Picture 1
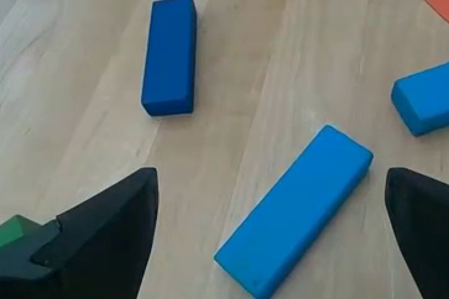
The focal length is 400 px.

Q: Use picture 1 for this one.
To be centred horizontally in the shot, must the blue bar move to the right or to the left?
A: Left.
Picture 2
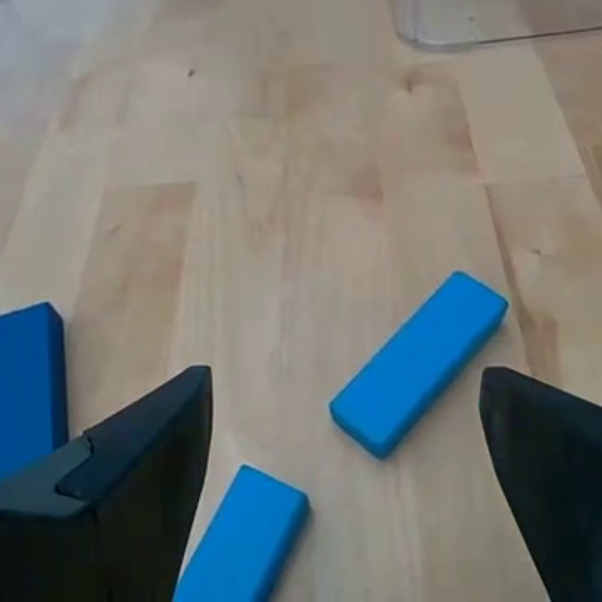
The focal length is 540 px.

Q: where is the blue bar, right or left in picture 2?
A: Right.
